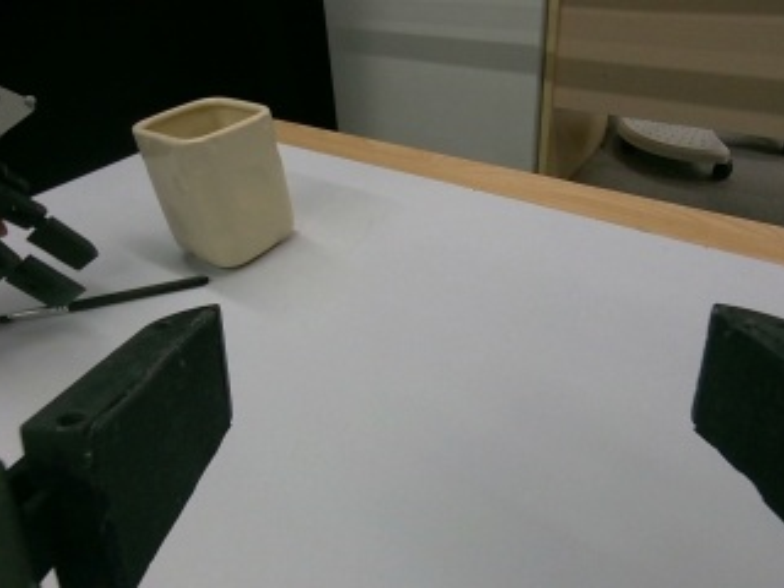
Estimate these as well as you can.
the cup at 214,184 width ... 10 centimeters.
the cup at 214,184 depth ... 37 centimeters.
